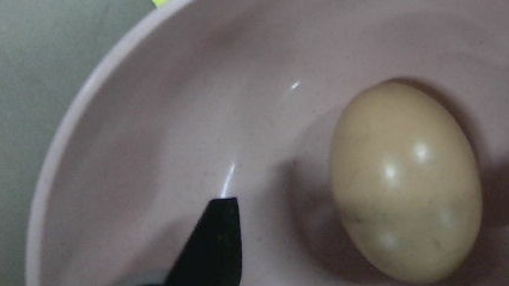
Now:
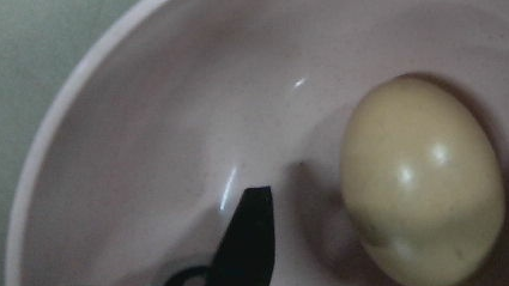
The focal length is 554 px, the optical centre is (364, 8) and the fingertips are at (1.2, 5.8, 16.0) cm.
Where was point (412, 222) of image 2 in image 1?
[393, 215]
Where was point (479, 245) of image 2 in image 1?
[458, 237]
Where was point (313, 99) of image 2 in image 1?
[305, 102]
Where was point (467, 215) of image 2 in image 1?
[445, 209]
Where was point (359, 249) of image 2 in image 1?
[348, 241]
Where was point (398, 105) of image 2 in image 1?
[382, 108]
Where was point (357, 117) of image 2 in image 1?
[345, 119]
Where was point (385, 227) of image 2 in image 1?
[369, 220]
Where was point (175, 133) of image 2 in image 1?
[177, 133]
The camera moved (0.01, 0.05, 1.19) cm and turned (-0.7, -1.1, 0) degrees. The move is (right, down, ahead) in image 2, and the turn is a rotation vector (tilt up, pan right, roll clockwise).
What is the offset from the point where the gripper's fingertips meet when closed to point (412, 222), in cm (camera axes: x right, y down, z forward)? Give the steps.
Match in image 1: (393, 215)
Lens distortion: small
With the camera's turn undone = (393, 215) rotated by (0.7, 1.1, 0) degrees = (404, 208)
Shift in y = 208 - 222 = -14 px
Pixels from centre = 208 - 8 = 200 px
Depth = (focal length · move down - pixels from centre · move ahead) / shift = (554 · 0.05 - 200 · 1.19) / (-14) = (27.7 - 238) / (-14) = -210.3 / (-14) = 15.0 cm
Right of the camera = (x - centre x) · depth / focal length = (412 - 364) · 15.0 / 554 = 1.3 cm
Down from the camera = (y - centre y) · depth / focal length = (222 - 8) · 15.0 / 554 = 5.8 cm
From the fingertips = (right, down, depth) - fingertips = (1.3, 5.8, 15.0) - (1.2, 5.8, 16.0) = (0.1, 0.0, -1.0) cm
Between the fingers? yes
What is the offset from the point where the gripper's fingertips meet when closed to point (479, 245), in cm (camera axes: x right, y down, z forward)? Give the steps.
Match in image 1: (458, 237)
Lens distortion: small, but the shift is too small to rely on once the turn is undone
Depth ≈ 14.4 cm
Right of the camera = (x - centre x) · depth / focal length = (479 - 364) · 14.4 / 554 = 3.0 cm
Down from the camera = (y - centre y) · depth / focal length = (245 - 8) · 14.4 / 554 = 6.2 cm
From the fingertips = (right, down, depth) - fingertips = (3.0, 6.2, 14.4) - (1.2, 5.8, 16.0) = (1.8, 0.4, -1.6) cm
Between the fingers? yes
